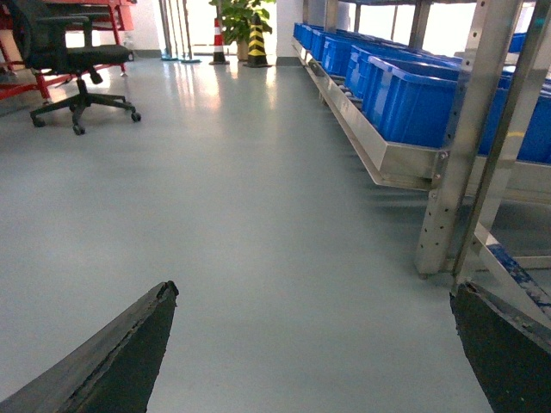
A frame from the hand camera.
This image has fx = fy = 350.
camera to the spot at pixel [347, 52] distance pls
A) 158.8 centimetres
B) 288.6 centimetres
A
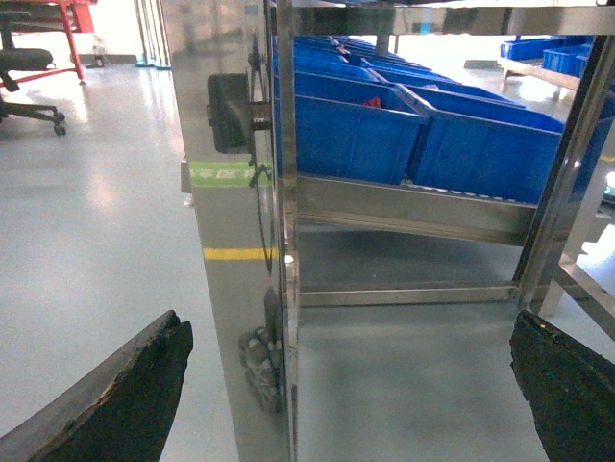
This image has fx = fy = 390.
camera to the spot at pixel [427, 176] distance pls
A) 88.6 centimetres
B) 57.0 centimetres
A
